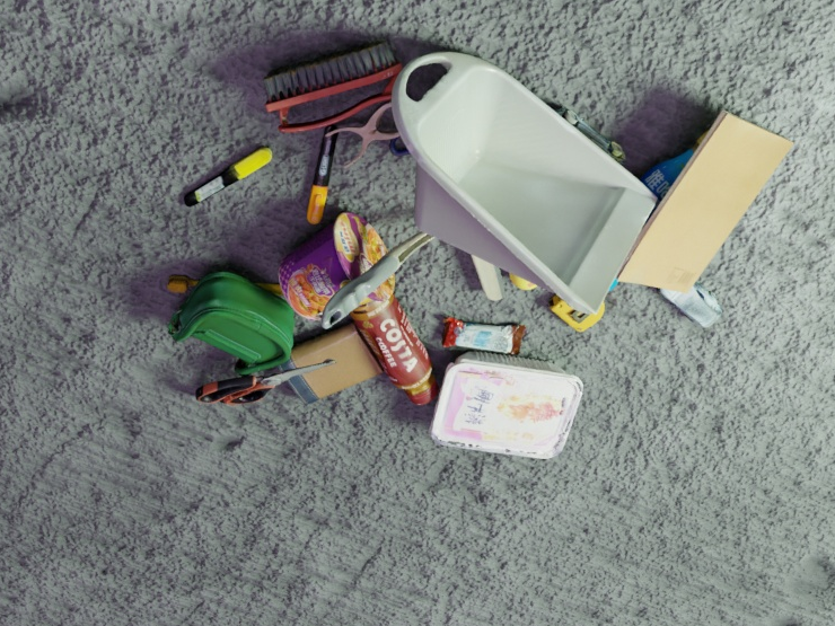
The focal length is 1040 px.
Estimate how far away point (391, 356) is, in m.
1.23
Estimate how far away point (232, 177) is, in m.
1.16
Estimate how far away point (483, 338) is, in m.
1.26
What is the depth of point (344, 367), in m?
1.28
